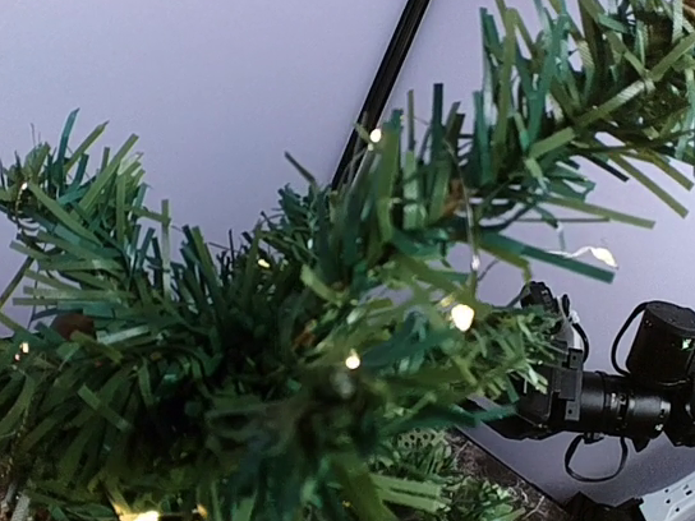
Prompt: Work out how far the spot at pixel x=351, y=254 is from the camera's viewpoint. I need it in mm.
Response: About 66 mm.

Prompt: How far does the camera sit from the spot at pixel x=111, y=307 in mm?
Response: About 75 mm.

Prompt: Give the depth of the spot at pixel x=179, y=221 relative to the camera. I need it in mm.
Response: About 649 mm.

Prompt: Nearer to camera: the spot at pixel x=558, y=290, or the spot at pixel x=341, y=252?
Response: The spot at pixel x=341, y=252.

